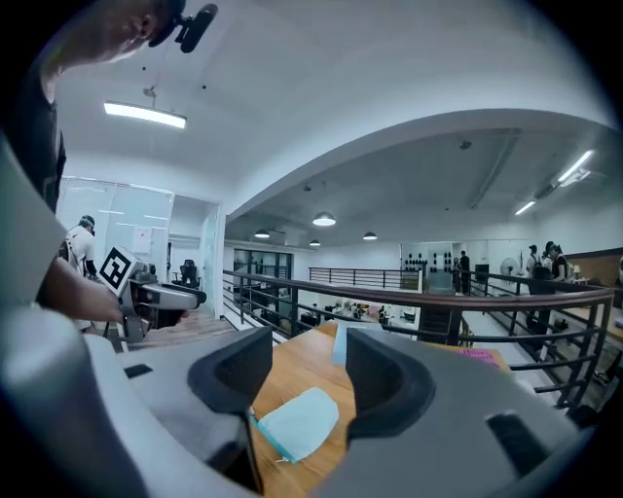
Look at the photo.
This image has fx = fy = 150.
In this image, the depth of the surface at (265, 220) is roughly 18 feet.
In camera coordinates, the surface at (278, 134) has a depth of 6 feet.
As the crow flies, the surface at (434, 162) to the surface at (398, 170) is 3 feet.
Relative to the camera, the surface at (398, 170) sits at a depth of 9 feet.
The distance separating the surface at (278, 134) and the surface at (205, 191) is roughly 6 feet.
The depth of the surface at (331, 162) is 4 feet.
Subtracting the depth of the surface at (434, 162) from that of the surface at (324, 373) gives -6 feet.
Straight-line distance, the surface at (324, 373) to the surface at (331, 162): 5 feet.
